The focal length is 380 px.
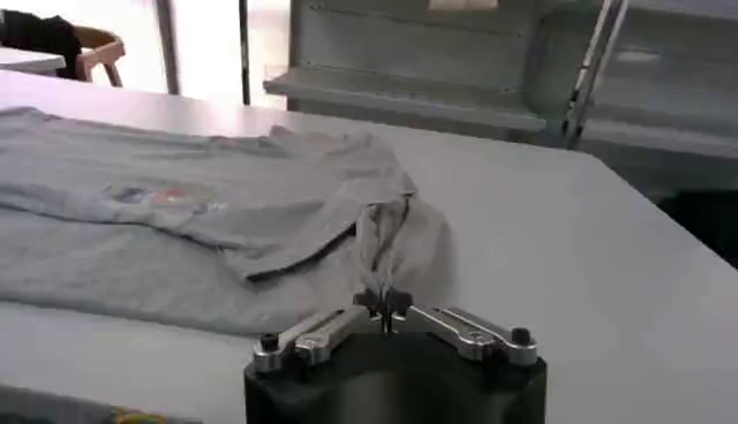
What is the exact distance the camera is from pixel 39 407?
0.194 metres

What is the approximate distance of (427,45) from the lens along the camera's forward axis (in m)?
1.454

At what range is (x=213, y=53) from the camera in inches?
70.40

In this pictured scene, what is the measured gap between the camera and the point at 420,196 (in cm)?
44.3

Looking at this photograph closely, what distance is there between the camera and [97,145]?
1.526 feet

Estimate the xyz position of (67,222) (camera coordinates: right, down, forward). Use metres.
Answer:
(-0.256, 0.003, 0.316)

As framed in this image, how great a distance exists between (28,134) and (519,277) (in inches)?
23.30

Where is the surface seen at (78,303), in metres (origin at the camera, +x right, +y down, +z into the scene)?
(-0.188, 0.054, 0.241)

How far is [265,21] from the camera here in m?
1.665

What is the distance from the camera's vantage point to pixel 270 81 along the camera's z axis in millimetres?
1242

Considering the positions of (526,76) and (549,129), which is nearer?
(549,129)

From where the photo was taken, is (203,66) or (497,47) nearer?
(497,47)

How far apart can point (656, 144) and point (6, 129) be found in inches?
59.75

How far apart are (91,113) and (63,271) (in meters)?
0.432

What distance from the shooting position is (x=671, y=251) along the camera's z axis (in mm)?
396

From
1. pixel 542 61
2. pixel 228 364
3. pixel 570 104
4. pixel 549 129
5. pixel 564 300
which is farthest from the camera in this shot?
pixel 542 61

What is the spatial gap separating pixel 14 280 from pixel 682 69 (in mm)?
1882
